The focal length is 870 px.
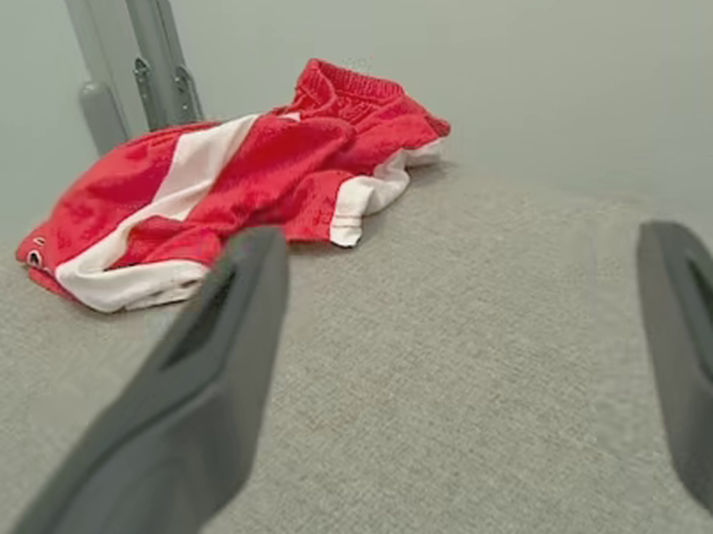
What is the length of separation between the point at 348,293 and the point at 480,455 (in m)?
0.120

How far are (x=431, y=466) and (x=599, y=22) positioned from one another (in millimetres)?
526

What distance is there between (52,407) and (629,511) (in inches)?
9.04

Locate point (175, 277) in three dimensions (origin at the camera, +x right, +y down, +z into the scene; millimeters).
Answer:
(-82, 4, 411)

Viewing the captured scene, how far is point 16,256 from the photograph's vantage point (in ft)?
1.596

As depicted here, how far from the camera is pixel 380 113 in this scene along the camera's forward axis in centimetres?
51.5

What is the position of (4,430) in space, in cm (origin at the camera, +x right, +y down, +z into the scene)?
(-13.8, 6.4, 36.4)

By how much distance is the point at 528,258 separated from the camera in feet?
1.329

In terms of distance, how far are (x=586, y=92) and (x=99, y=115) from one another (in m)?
0.660

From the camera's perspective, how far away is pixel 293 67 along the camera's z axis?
101.9 cm

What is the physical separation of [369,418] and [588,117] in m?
0.522

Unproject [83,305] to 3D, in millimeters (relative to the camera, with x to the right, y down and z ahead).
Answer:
(-130, 18, 436)

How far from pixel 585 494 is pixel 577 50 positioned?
1.793 feet

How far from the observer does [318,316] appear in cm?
38.7

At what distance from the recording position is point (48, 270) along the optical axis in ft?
1.504

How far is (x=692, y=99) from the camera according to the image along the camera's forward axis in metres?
0.687

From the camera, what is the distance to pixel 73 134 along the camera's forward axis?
1128 millimetres

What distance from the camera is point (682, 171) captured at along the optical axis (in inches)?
28.65
